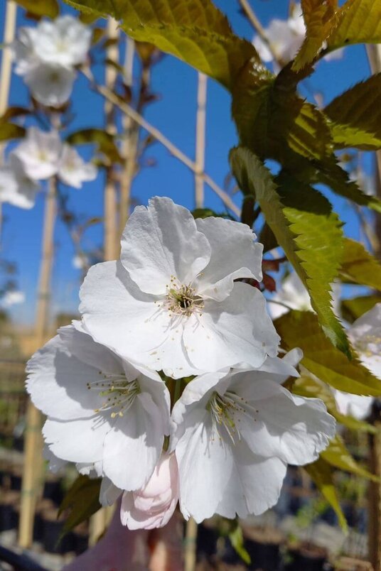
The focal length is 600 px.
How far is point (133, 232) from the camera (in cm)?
16.8
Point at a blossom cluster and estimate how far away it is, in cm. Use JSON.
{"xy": [178, 376], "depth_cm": 15.6}
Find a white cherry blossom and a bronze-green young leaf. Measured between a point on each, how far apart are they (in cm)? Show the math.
White cherry blossom: pixel (180, 294), depth ≈ 17.8 cm
Bronze-green young leaf: pixel (299, 232), depth ≈ 16.7 cm
Offset in the image plane ≈ 3.7 cm
Depth offset = 17.8 - 16.7 = 1.1 cm
Straight-line distance = √(offset in the image plane² + depth offset²) = √(3.7² + 1.1²) = 3.9 cm
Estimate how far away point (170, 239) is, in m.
0.173
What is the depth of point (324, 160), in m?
0.178
